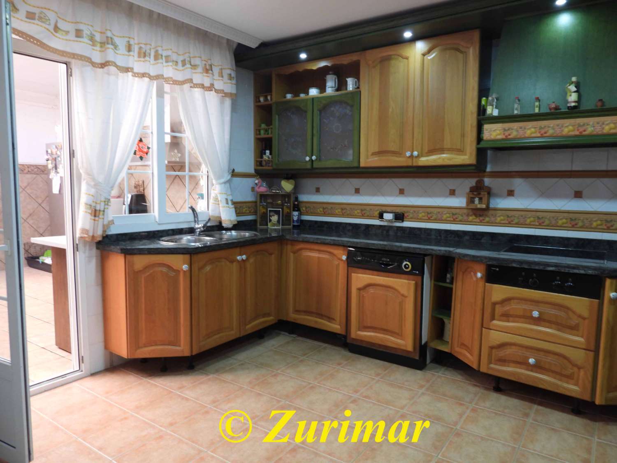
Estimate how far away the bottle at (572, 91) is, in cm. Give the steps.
Opposite edges: (572, 77), (573, 109)
Real size ≈ 19.4 cm
Size in pixels = sqrt((573 - 572)^2 + (109 - 77)^2) = 32 px
Focal length ≈ 430 px
Depth = focal length * real size / size in pixels = 430 * 19.4 / 32 = 260.7 cm
